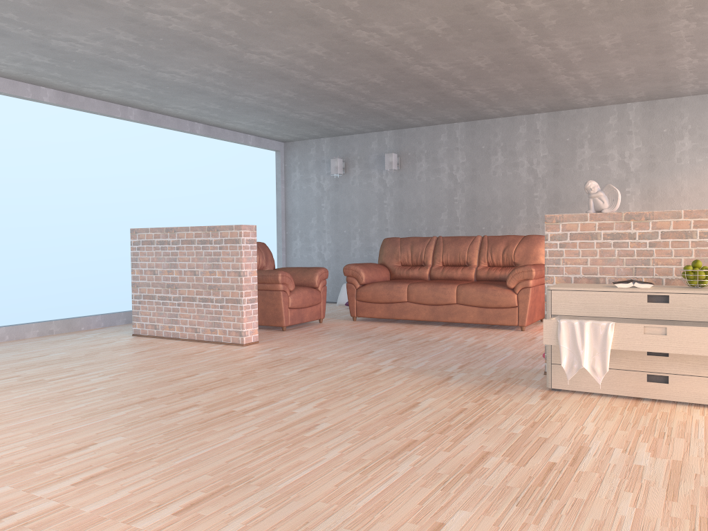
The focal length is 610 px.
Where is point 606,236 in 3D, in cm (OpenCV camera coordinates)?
(158, -18, 384)

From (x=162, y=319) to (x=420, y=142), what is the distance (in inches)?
171

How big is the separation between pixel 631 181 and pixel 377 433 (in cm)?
554

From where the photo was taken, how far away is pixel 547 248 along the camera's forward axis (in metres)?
4.02

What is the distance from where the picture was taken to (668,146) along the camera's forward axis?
6888mm

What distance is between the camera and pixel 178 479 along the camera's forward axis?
7.56 feet

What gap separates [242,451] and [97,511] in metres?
0.68

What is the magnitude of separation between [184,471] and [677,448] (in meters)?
2.03

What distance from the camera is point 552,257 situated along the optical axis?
401 cm

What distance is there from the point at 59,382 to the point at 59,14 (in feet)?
8.15

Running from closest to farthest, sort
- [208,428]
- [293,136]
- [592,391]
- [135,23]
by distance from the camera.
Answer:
[208,428], [592,391], [135,23], [293,136]

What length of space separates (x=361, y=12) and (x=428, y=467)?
10.3 ft

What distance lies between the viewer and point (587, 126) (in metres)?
7.31

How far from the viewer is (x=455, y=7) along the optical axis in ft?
13.6

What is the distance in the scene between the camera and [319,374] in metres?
4.14

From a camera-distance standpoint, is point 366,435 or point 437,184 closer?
point 366,435

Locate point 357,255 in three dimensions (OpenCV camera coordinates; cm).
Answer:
(5, -15, 894)

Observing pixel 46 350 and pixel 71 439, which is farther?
pixel 46 350

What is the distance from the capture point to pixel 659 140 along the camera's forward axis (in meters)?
6.93

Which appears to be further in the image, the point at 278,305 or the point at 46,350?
the point at 278,305

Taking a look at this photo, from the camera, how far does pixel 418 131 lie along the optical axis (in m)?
8.40

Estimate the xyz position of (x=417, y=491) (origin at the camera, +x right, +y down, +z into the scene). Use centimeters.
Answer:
(22, 80, 217)

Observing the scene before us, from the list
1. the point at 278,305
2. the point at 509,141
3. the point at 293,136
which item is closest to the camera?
the point at 278,305
